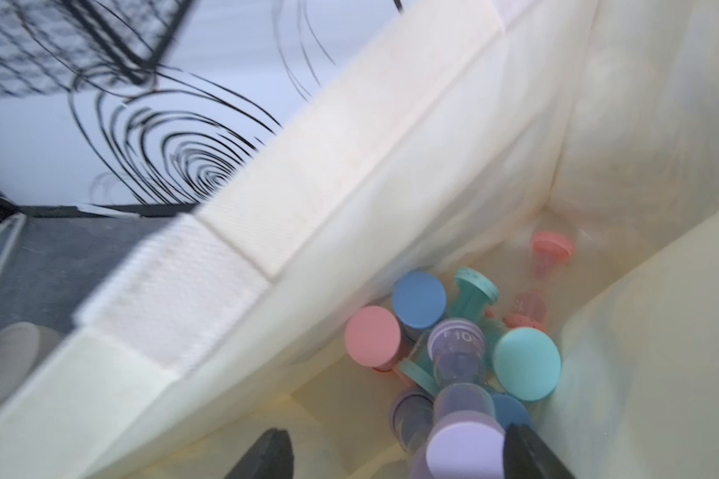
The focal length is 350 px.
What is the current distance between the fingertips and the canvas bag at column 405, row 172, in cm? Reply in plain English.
The gap from the gripper tips to the canvas bag at column 405, row 172 is around 9 cm.
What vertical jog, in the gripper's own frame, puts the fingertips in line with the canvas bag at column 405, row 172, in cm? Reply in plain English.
The up/down move of the end effector in its own frame that lines it up with the canvas bag at column 405, row 172 is 5 cm up.
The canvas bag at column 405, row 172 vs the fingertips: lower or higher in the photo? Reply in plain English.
The canvas bag at column 405, row 172 is higher in the photo.
